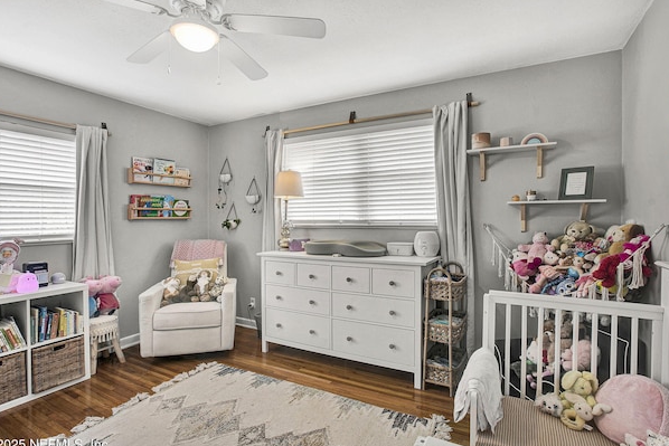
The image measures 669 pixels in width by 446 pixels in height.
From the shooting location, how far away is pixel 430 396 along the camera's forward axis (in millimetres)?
2477

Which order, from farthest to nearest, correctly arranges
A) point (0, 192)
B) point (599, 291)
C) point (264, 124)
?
point (264, 124)
point (0, 192)
point (599, 291)

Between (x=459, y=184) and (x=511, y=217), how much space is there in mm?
464

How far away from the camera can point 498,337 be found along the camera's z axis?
2708 mm

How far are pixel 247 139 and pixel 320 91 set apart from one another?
1248mm

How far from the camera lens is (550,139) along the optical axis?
2541 mm

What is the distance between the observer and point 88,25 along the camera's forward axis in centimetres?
213

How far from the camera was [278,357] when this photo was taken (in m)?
3.23

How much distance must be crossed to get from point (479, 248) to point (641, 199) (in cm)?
106

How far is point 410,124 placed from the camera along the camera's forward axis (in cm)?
305

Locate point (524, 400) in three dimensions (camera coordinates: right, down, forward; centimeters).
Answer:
(90, 84, 162)

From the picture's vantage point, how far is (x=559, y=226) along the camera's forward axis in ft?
8.19

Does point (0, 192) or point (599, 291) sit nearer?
point (599, 291)

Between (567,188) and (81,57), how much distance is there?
11.6 feet

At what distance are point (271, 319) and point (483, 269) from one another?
1.93 m

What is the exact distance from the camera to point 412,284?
2.58 m

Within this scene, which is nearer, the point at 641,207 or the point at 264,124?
the point at 641,207

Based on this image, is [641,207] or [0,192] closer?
[641,207]

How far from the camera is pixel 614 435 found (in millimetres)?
1295

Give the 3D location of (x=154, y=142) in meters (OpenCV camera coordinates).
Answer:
(-1.92, -0.86, 3.80)

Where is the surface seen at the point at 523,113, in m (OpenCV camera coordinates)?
(1.43, -0.83, 2.64)

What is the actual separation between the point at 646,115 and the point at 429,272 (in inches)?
63.3

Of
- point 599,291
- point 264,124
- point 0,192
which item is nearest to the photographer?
point 599,291
